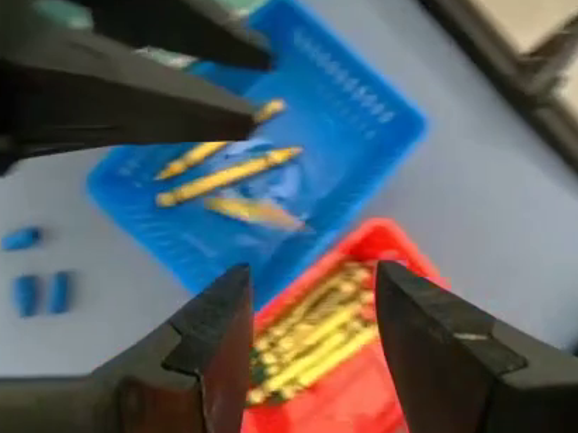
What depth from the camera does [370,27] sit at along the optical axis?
1.031ft

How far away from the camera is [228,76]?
26.7 centimetres

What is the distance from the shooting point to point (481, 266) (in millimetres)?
299

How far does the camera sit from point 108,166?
22.9cm

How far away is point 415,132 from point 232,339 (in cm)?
19.6

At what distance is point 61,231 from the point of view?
0.897 ft

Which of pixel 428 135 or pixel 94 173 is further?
pixel 428 135

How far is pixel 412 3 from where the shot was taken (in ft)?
1.05

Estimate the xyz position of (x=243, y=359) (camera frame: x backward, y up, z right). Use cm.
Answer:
(-9.1, -2.9, -0.9)

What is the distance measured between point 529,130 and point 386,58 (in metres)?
0.11

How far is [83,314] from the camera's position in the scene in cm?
26.9

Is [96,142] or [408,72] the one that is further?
[408,72]

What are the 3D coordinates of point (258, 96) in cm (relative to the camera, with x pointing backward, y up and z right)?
(-29.5, 7.8, -2.0)

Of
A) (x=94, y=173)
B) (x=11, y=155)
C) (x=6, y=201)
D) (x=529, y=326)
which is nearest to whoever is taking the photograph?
(x=11, y=155)

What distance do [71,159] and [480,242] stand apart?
267 millimetres

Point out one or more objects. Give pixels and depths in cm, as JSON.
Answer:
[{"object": "red tray", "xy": [335, 383], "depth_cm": 27.3}]

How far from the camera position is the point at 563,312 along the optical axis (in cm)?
30.0

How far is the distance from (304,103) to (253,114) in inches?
7.23
